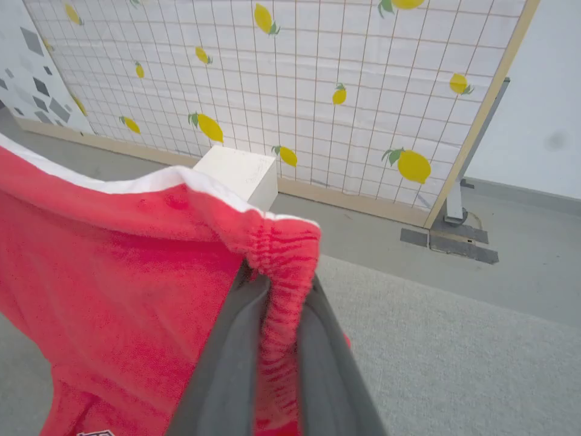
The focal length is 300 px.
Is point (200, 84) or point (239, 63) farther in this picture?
point (200, 84)

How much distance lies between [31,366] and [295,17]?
0.673 m

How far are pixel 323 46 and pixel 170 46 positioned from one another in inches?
15.05

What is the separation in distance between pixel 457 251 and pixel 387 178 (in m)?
0.244

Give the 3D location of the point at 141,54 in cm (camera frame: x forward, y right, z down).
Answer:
(74.3, -39.2, -43.0)

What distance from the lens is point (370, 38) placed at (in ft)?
1.820

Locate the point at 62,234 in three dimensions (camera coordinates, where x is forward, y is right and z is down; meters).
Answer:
(0.156, -0.129, 0.009)

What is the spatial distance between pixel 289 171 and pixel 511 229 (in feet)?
1.952

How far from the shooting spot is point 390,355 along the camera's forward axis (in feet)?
0.963

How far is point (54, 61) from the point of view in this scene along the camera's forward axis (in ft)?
2.821

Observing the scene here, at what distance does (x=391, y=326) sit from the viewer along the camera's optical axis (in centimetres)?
31.3

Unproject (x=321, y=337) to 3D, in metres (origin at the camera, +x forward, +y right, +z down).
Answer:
(0.069, 0.007, 0.027)

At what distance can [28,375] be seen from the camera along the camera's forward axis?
27.0cm

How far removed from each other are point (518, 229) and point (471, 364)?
2.186ft

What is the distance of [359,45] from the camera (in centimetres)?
56.9

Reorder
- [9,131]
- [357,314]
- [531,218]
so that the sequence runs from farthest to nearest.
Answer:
[9,131], [531,218], [357,314]

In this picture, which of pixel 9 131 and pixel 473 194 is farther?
pixel 9 131

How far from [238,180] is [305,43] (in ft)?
1.158

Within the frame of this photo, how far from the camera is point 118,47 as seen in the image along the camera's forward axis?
0.751 meters

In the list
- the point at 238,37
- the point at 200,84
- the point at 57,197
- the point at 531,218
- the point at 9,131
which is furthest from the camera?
the point at 9,131

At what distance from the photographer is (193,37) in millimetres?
665

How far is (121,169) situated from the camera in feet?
3.397

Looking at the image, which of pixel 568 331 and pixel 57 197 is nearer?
pixel 57 197
